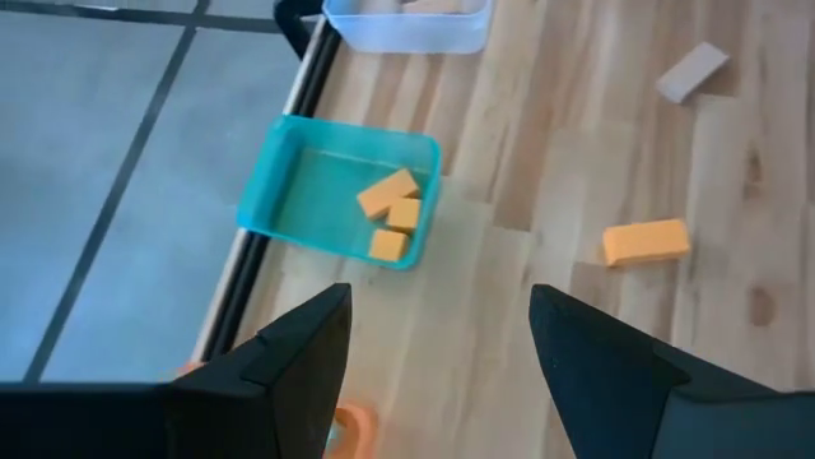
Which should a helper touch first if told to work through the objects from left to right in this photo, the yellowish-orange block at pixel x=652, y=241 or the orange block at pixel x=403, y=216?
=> the orange block
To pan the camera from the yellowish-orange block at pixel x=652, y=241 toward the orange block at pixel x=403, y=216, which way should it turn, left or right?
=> left
